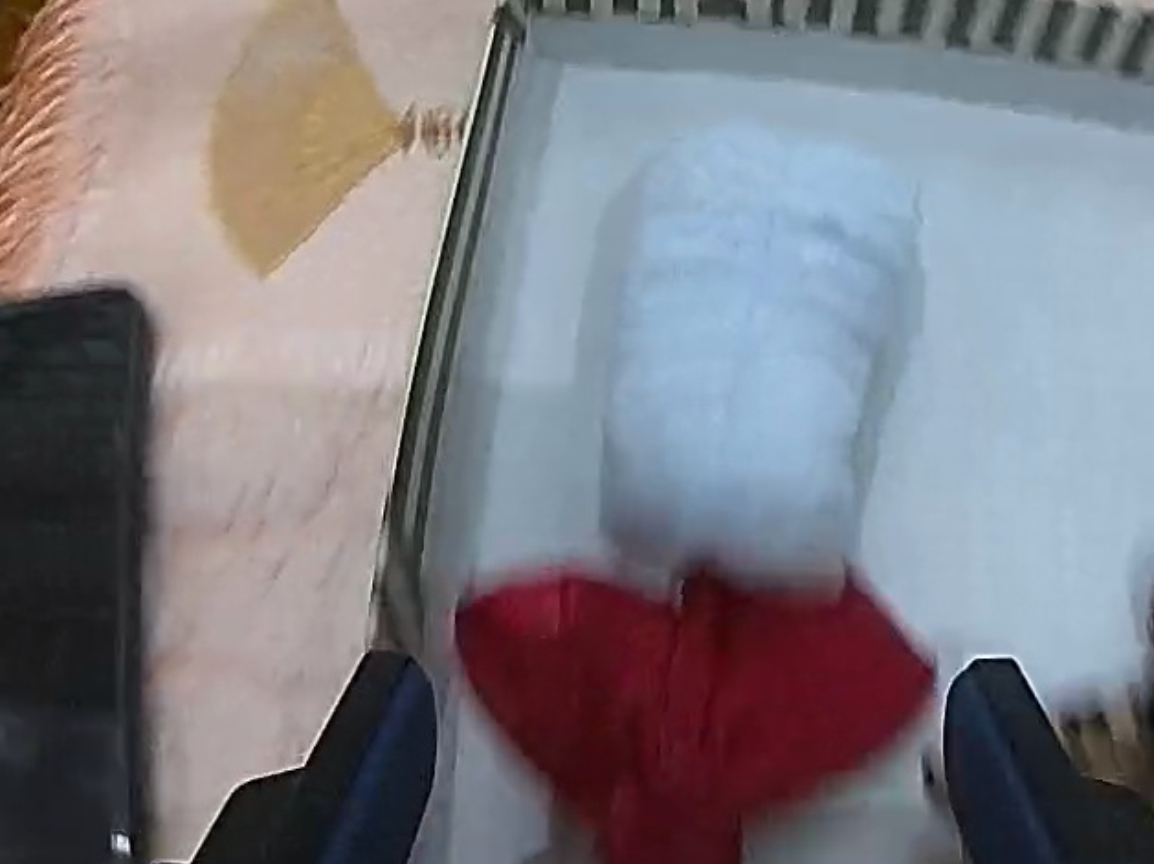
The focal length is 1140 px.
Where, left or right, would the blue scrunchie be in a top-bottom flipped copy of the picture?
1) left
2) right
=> 2
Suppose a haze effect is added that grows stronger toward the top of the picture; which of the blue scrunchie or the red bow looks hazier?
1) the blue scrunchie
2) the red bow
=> 1
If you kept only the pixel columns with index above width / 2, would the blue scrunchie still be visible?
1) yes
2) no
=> 1
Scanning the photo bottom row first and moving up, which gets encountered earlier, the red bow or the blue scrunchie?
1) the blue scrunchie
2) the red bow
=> 2
